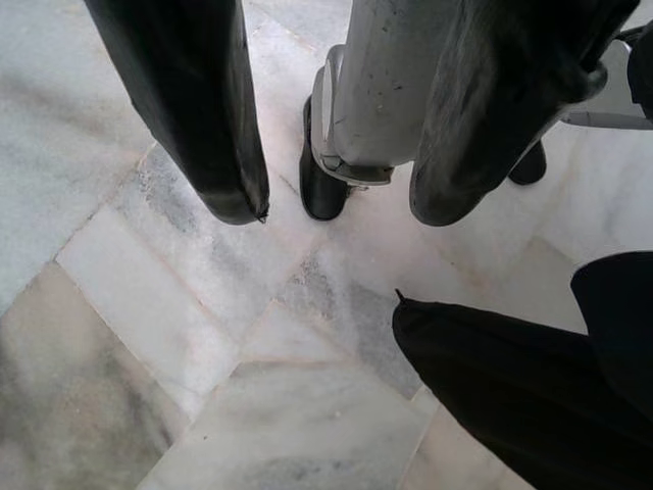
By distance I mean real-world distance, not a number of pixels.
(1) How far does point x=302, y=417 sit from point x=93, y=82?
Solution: About 580 millimetres.
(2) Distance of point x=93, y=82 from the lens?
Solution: About 599 millimetres.
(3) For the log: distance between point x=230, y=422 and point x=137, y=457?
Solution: About 139 millimetres.
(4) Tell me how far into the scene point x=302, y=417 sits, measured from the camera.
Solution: About 611 millimetres.
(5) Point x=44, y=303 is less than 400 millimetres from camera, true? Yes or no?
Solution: No.
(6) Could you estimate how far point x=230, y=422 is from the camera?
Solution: About 600 millimetres.
